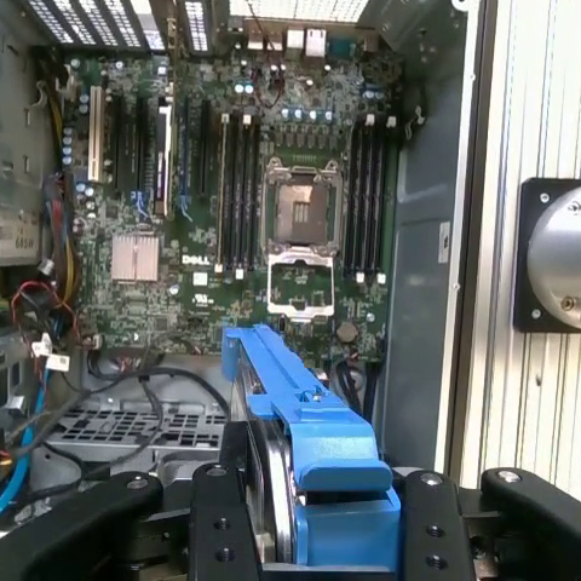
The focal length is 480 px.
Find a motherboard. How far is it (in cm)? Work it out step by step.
Location: (234, 176)
Edge pixels: (72, 189), (394, 205)
Apparent size = √((394 − 72)² + (205 − 189)²) = 322 px
Actual size ≈ 31.2 cm
Depth = focal length × actual size ÷ apparent size = 480 × 31.2 ÷ 322 = 46.5 cm
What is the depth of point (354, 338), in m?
0.487
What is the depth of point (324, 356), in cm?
49.1
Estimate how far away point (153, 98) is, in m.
0.459
